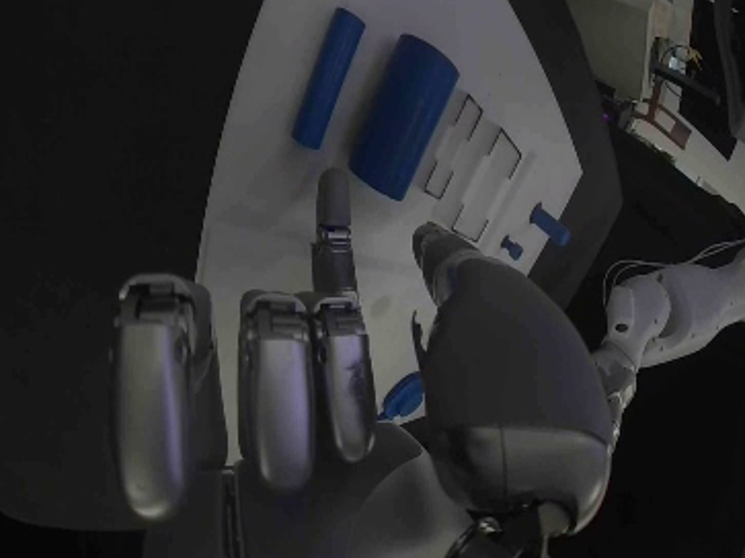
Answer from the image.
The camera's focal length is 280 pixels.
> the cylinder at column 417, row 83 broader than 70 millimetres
No.
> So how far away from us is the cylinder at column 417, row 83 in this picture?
4.4 inches.
